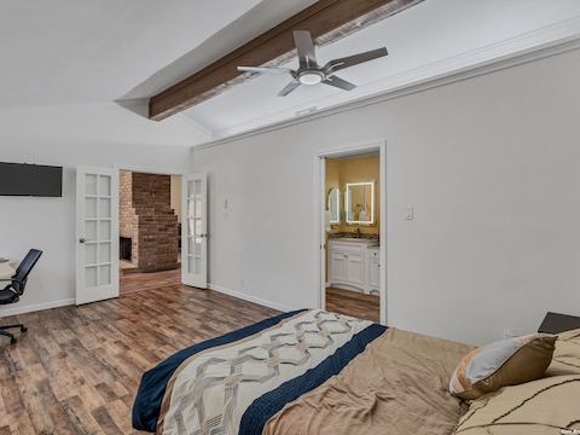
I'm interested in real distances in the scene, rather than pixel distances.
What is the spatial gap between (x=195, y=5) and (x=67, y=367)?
124 inches

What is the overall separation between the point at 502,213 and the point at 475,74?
1.21 meters

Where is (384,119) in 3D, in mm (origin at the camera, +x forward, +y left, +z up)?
(3558, -973, 1028)

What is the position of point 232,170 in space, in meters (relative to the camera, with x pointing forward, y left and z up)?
(5.20, 0.93, 0.74)

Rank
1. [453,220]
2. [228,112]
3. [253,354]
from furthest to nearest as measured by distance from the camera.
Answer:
[228,112] → [453,220] → [253,354]

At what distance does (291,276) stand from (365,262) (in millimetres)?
1488

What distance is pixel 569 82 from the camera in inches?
104

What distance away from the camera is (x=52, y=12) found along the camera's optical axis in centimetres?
206

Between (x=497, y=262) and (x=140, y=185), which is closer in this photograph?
(x=497, y=262)

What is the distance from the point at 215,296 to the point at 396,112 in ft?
11.8

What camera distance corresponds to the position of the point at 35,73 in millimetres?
2968

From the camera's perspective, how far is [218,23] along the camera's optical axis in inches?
109

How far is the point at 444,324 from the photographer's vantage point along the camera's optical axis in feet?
10.6

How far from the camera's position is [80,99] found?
424cm

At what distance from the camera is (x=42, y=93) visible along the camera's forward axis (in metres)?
3.61

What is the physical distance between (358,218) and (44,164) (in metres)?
5.04

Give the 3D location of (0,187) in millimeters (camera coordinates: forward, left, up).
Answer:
(3839, 3620, 370)

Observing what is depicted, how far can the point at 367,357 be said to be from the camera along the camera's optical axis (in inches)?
72.4

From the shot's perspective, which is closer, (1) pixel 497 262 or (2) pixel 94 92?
(1) pixel 497 262

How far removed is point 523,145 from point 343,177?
11.9 ft

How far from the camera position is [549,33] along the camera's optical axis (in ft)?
10.8

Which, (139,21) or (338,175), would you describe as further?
(338,175)

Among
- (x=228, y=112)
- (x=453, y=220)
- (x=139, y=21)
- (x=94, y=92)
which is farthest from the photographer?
(x=228, y=112)
